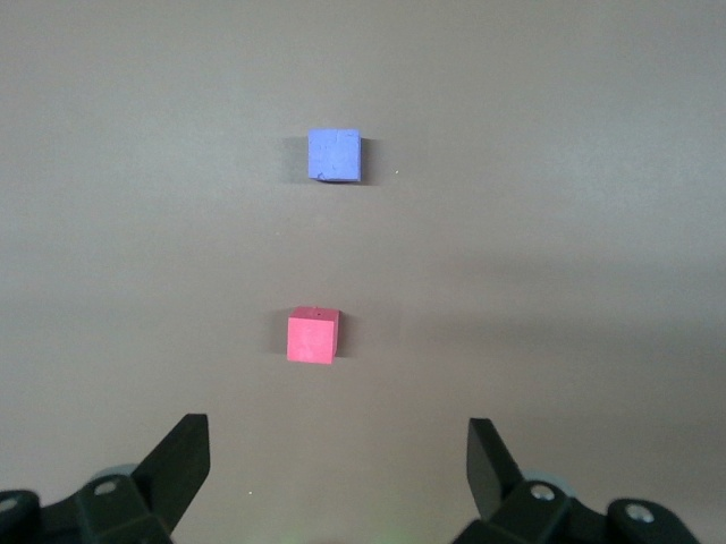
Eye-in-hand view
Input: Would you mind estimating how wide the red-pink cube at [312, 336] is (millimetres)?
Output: 67 millimetres
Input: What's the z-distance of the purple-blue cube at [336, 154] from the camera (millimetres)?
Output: 534 millimetres
